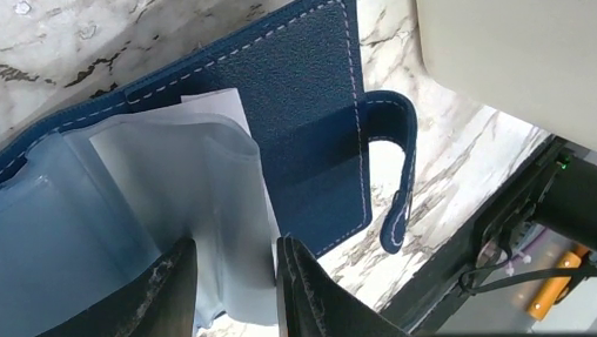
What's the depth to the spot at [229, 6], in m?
0.130 m

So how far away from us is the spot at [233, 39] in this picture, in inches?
4.7 in

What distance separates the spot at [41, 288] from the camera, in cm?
12.5 cm

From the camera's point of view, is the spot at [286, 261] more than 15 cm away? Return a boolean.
False

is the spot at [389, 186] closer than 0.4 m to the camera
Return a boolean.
True

